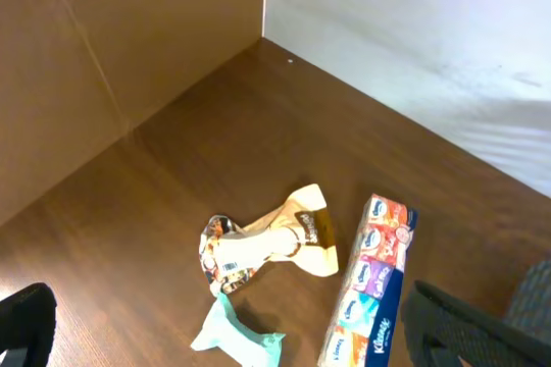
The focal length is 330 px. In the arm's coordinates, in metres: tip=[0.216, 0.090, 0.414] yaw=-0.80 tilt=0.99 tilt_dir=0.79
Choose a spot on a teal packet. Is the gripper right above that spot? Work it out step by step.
Teal packet: pixel (240, 336)
Where the gripper would land: (246, 364)
Offset right in the image ≈ -0.008 m
Offset up in the image ≈ 0.030 m
Image right, in the arm's axes = (cos(yaw), sin(yaw)) = (cos(-0.80), sin(-0.80)) = (0.697, -0.717)
Image up, in the arm's axes = (-sin(yaw), cos(yaw)) = (0.717, 0.697)
Move = offset right × image right + offset up × image up = -0.008 × (0.697, -0.717) + 0.030 × (0.717, 0.697) = (0.016, 0.027) m
Target = tip + move = (0.216, 0.090) + (0.016, 0.027) = (0.232, 0.117) m
Distance to move = √(0.016² + 0.027²) = 0.031 m
Lined up (within 0.02 m)? 0.031 ≥ 0.02, so no
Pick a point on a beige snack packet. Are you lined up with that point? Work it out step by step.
Beige snack packet: pixel (270, 237)
Where the gripper would land: (246, 364)
Offset right in the image ≈ 0.038 m
Offset up in the image ≈ 0.175 m
Image right, in the arm's axes = (cos(yaw), sin(yaw)) = (cos(-0.80), sin(-0.80)) = (0.697, -0.717)
Image up, in the arm's axes = (-sin(yaw), cos(yaw)) = (0.717, 0.697)
Move = offset right × image right + offset up × image up = 0.038 × (0.697, -0.717) + 0.175 × (0.717, 0.697) = (0.152, 0.095) m
Target = tip + move = (0.216, 0.090) + (0.152, 0.095) = (0.368, 0.185) m
Distance to move = √(0.152² + 0.095²) = 0.179 m
Lined up (within 0.02 m)? 0.179 ≥ 0.02, so no
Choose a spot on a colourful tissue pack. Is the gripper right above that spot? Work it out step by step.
Colourful tissue pack: pixel (369, 280)
Where the gripper would land: (246, 364)
Offset right in the image ≈ 0.173 m
Offset up in the image ≈ 0.102 m
Image right, in the arm's axes = (cos(yaw), sin(yaw)) = (cos(-0.80), sin(-0.80)) = (0.697, -0.717)
Image up, in the arm's axes = (-sin(yaw), cos(yaw)) = (0.717, 0.697)
Move = offset right × image right + offset up × image up = 0.173 × (0.697, -0.717) + 0.102 × (0.717, 0.697) = (0.194, -0.053) m
Target = tip + move = (0.216, 0.090) + (0.194, -0.053) = (0.410, 0.037) m
Distance to move = √(0.194² + (-0.053)²) = 0.201 m
Lined up (within 0.02 m)? 0.201 ≥ 0.02, so no
